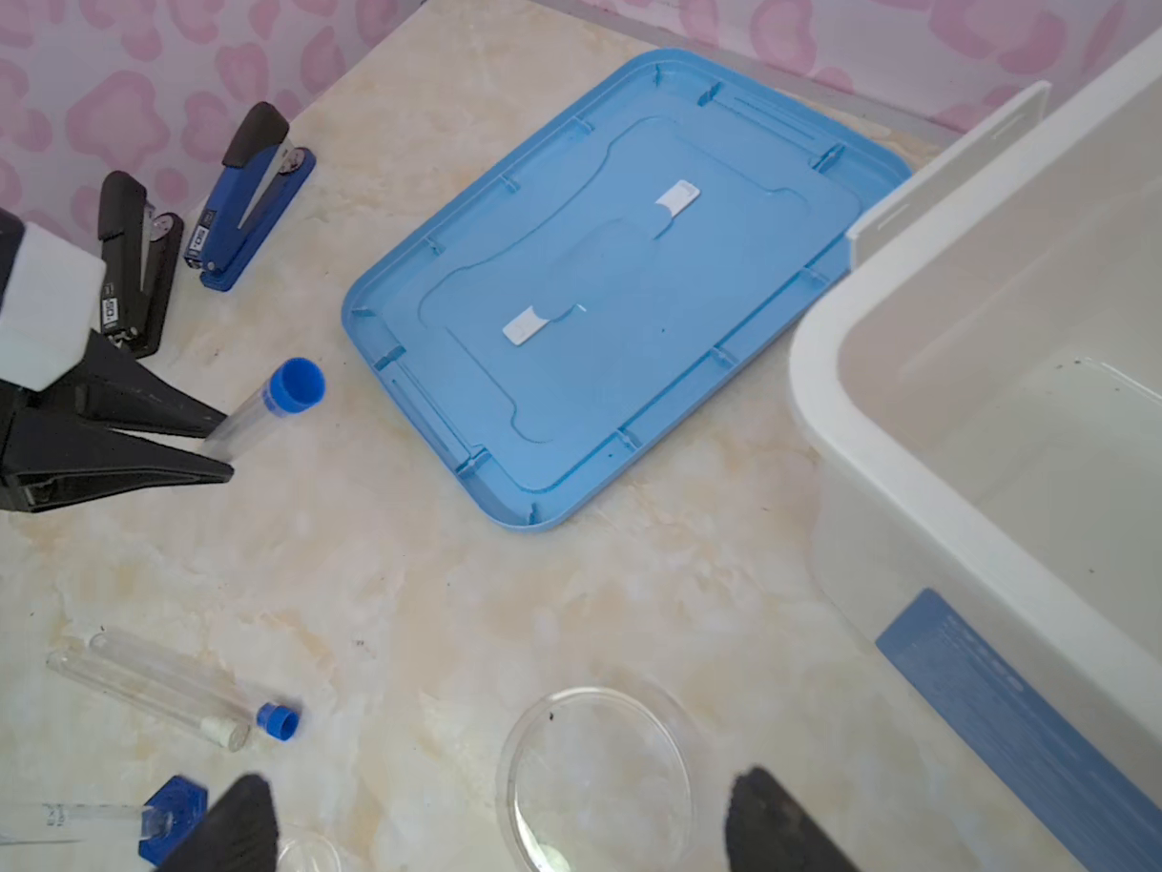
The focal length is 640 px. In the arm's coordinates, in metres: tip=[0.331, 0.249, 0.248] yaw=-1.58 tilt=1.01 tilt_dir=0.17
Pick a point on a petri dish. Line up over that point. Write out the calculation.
Petri dish: pixel (598, 796)
Spot straight below the gripper: (627, 826)
Error right in the picture ≈ -0.012 m
Error up in the picture ≈ 0.012 m
Picture right, in the arm's axes = (cos(yaw), sin(yaw)) = (cos(-1.58), sin(-1.58)) = (-0.009, -1.000)
Picture up, in the arm's axes = (-sin(yaw), cos(yaw)) = (1.000, -0.009)
Move = error right × picture right + error up × picture up = -0.012 × (-0.009, -1.000) + 0.012 × (1.000, -0.009) = (0.012, 0.012) m
Goal = tip + move = (0.331, 0.249) + (0.012, 0.012) = (0.343, 0.261) m
Distance to move = √(0.012² + 0.012²) = 0.017 m
Already lined up (within 0.02 m)? 0.017 < 0.02, so yes
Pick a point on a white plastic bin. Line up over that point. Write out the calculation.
White plastic bin: pixel (1107, 379)
Spot straight below the gripper: (627, 826)
Error right in the picture ≈ 0.260 m
Error up in the picture ≈ 0.182 m
Picture right, in the arm's axes = (cos(yaw), sin(yaw)) = (cos(-1.58), sin(-1.58)) = (-0.009, -1.000)
Picture up, in the arm's axes = (-sin(yaw), cos(yaw)) = (1.000, -0.009)
Move = error right × picture right + error up × picture up = 0.260 × (-0.009, -1.000) + 0.182 × (1.000, -0.009) = (0.180, -0.262) m
Goal = tip + move = (0.331, 0.249) + (0.180, -0.262) = (0.511, -0.013) m
Distance to move = √(0.180² + (-0.262)²) = 0.318 m
Already lined up (within 0.02 m)? 0.318 ≥ 0.02, so no
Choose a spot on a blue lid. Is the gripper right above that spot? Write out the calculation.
Blue lid: pixel (579, 300)
Spot straight below the gripper: (627, 826)
Error right in the picture ≈ 0.000 m
Error up in the picture ≈ 0.289 m
Picture right, in the arm's axes = (cos(yaw), sin(yaw)) = (cos(-1.58), sin(-1.58)) = (-0.009, -1.000)
Picture up, in the arm's axes = (-sin(yaw), cos(yaw)) = (1.000, -0.009)
Move = error right × picture right + error up × picture up = 0.000 × (-0.009, -1.000) + 0.289 × (1.000, -0.009) = (0.289, -0.003) m
Goal = tip + move = (0.331, 0.249) + (0.289, -0.003) = (0.620, 0.246) m
Distance to move = √(0.289² + (-0.003)²) = 0.289 m
Lined up (within 0.02 m)? 0.289 ≥ 0.02, so no
